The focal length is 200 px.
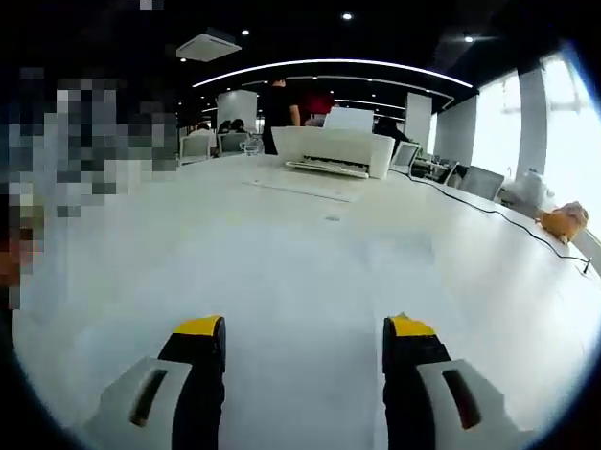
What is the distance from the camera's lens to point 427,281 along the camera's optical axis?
0.169m

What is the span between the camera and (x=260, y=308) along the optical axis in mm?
140

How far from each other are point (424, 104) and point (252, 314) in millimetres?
5861

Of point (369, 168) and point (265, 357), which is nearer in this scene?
point (265, 357)

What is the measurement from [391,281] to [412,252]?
7.3 centimetres

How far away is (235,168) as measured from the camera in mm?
666

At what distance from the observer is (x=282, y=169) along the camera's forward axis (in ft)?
2.114

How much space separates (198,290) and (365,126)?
2.955 feet

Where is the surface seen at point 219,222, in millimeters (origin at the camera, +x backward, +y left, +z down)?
(-270, 115, -4)

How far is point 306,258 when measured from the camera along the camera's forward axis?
0.671 ft

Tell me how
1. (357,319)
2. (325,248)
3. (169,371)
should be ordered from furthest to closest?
(325,248)
(357,319)
(169,371)

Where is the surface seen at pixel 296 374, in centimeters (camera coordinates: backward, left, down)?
(-9.3, 0.3, 8.6)

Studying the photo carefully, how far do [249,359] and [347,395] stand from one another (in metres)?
0.062

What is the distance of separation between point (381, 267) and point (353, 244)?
0.051 metres

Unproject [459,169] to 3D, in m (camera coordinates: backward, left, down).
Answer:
(-2.066, -2.184, -0.776)

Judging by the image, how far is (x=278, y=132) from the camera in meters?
0.665

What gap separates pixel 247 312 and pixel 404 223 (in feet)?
0.902

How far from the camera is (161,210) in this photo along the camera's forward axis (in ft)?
1.006

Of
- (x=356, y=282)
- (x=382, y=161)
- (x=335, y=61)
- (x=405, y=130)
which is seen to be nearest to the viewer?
(x=356, y=282)

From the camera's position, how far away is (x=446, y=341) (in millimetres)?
103

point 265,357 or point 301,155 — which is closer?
point 265,357

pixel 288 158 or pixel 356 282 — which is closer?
pixel 356 282

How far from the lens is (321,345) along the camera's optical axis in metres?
0.113
